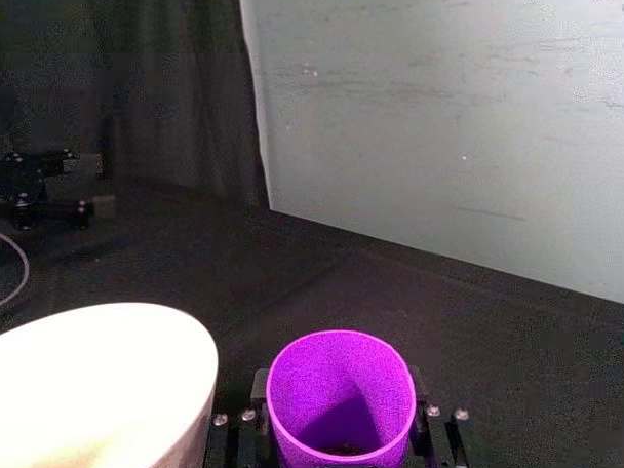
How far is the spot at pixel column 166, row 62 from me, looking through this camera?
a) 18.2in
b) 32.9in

b

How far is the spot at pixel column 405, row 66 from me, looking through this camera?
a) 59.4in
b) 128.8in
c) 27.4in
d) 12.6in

c

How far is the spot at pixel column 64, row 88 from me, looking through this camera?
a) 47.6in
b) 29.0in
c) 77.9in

b

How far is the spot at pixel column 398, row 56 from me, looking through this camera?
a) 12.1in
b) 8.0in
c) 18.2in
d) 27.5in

d

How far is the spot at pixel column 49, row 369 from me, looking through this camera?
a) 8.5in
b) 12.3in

a

